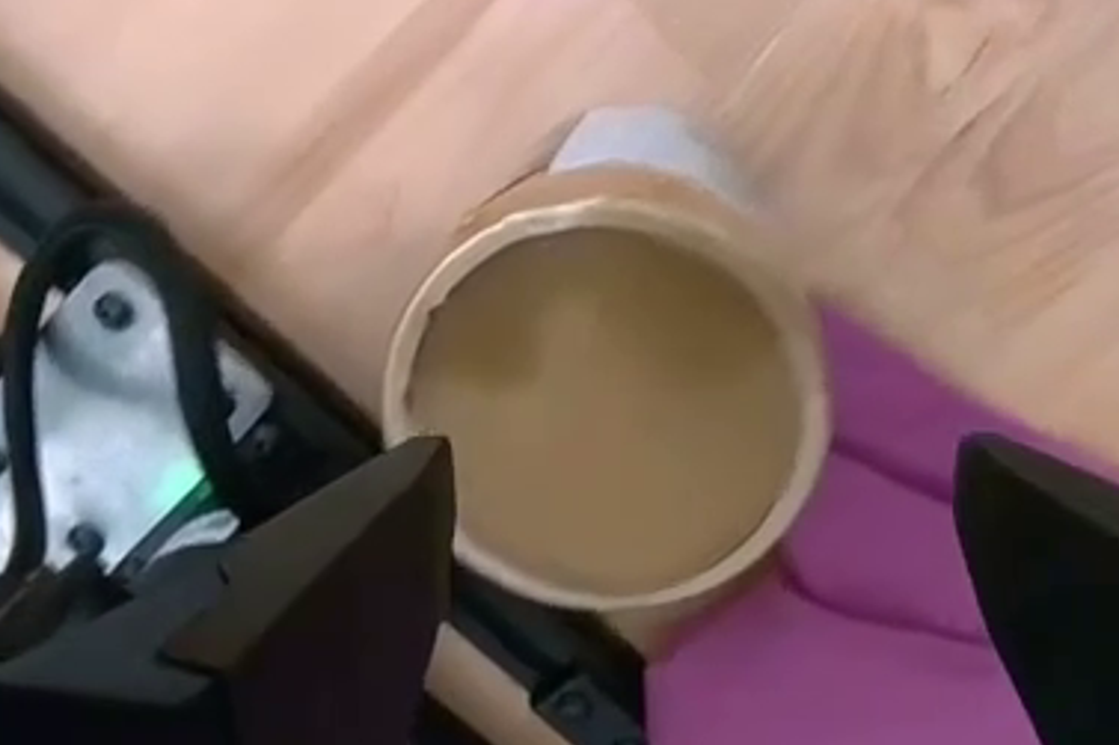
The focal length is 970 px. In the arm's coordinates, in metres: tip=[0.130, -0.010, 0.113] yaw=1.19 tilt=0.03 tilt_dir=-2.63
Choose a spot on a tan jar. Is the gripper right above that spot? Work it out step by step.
Tan jar: pixel (609, 428)
Where the gripper would land: (684, 416)
Offset right in the image ≈ -0.010 m
Offset up in the image ≈ -0.002 m
Image right, in the arm's axes = (cos(yaw), sin(yaw)) = (cos(1.19), sin(1.19)) = (0.372, 0.928)
Image up, in the arm's axes = (-sin(yaw), cos(yaw)) = (-0.928, 0.372)
Move = offset right × image right + offset up × image up = -0.010 × (0.372, 0.928) + (-0.002) × (-0.928, 0.372) = (-0.002, -0.010) m
New position = tip + move = (0.130, -0.010) + (-0.002, -0.010) = (0.128, -0.020) m
Distance to move = √((-0.002)² + (-0.010)²) = 0.010 m
Lined up (within 0.02 m)? 0.010 < 0.02, so yes
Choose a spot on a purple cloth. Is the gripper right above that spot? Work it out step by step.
Purple cloth: pixel (894, 704)
Where the gripper would land: (684, 416)
Offset right in the image ≈ 0.057 m
Offset up in the image ≈ -0.108 m
Image right, in the arm's axes = (cos(yaw), sin(yaw)) = (cos(1.19), sin(1.19)) = (0.372, 0.928)
Image up, in the arm's axes = (-sin(yaw), cos(yaw)) = (-0.928, 0.372)
Move = offset right × image right + offset up × image up = 0.057 × (0.372, 0.928) + (-0.108) × (-0.928, 0.372) = (0.121, 0.013) m
New position = tip + move = (0.130, -0.010) + (0.121, 0.013) = (0.251, 0.003) m
Distance to move = √(0.121² + 0.013²) = 0.122 m
Lined up (within 0.02 m)? 0.122 ≥ 0.02, so no
